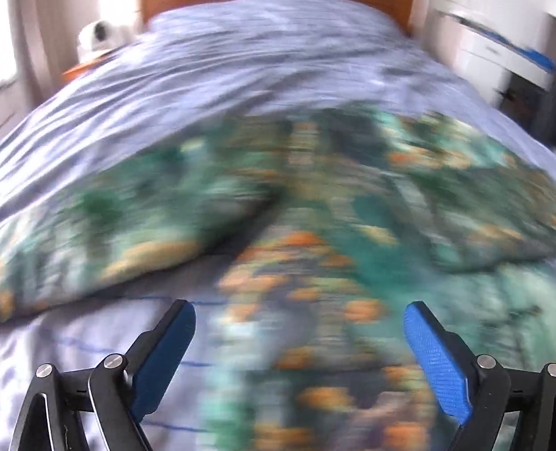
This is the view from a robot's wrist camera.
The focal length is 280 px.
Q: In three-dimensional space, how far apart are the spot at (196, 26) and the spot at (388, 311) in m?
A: 1.474
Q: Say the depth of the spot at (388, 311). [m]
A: 0.195
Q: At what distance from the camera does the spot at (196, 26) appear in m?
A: 1.079
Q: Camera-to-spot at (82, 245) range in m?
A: 0.216
